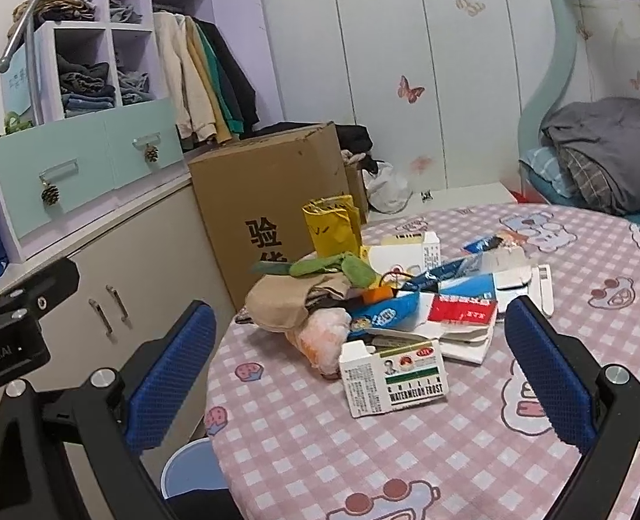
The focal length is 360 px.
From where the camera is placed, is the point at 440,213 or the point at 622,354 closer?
the point at 622,354

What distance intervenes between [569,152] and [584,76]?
0.589m

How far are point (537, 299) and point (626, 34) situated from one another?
179.3 centimetres

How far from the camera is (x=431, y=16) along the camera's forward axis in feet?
4.139

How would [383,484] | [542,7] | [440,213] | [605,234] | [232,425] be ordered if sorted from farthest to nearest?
[542,7], [440,213], [605,234], [232,425], [383,484]

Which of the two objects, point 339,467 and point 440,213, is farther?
point 440,213

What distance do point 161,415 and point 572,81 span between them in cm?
184.7

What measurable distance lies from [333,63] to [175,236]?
1048 millimetres

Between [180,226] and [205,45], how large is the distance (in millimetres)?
725

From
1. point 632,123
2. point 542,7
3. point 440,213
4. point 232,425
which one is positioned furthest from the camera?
point 542,7

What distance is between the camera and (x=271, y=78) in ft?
4.966

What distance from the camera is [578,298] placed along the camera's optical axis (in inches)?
11.49

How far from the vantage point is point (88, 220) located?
85.0 cm

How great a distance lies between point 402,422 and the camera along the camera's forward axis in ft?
0.799

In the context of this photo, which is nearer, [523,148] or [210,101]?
[210,101]

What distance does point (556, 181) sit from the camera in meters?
1.172

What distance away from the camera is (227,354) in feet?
1.205

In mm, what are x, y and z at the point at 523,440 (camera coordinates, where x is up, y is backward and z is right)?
(-129, -193, 130)

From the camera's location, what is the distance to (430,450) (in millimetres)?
214

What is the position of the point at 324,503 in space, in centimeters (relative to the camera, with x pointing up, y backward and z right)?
(-16.0, -19.6, -0.2)

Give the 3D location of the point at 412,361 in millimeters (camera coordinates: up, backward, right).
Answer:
(-77, -252, 66)

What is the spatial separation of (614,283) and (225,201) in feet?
3.451

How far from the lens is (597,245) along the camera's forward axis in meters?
0.354
